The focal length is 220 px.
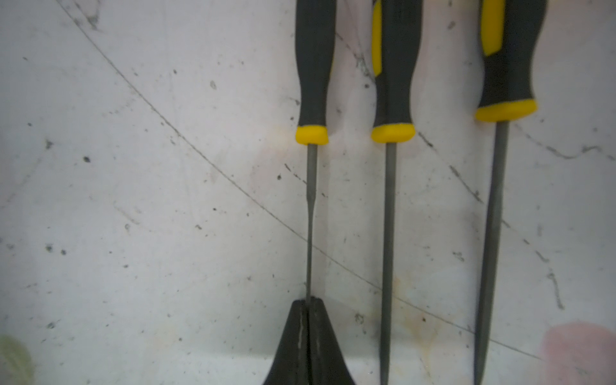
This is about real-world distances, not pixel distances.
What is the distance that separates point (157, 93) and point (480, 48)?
13.5cm

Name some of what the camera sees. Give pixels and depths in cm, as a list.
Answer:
- thinnest file [309, 214]: 9.0 cm

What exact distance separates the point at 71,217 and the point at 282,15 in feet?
0.401

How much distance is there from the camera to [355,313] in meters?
0.099

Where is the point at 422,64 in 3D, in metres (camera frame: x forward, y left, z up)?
(0.089, -0.049, 0.048)

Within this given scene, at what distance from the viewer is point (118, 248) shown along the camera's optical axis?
97 millimetres

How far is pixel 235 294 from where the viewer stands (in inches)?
3.87

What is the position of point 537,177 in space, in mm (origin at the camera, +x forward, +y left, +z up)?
(92, -100, 4)

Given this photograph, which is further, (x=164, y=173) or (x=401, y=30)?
(x=164, y=173)

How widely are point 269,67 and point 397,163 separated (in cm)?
6.5

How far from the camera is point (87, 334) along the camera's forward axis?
0.101m

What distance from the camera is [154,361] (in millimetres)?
102

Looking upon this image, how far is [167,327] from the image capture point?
10.0cm

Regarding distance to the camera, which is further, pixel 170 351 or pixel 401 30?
pixel 170 351

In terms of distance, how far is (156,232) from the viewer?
0.096 m

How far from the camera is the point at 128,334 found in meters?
0.100

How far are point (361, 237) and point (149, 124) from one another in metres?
0.102
